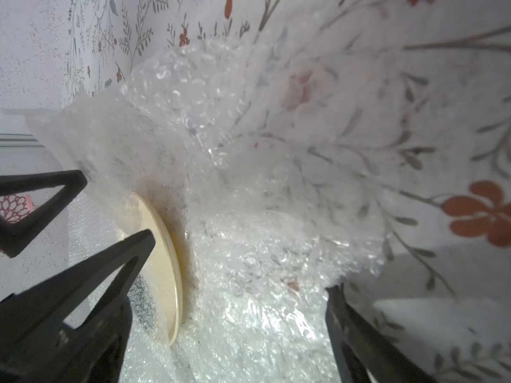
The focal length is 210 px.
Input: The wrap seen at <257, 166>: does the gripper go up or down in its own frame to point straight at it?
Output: up
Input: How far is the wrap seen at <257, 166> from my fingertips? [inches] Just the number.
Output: 2.8
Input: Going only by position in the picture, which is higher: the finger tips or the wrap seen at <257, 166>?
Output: the wrap seen at <257, 166>
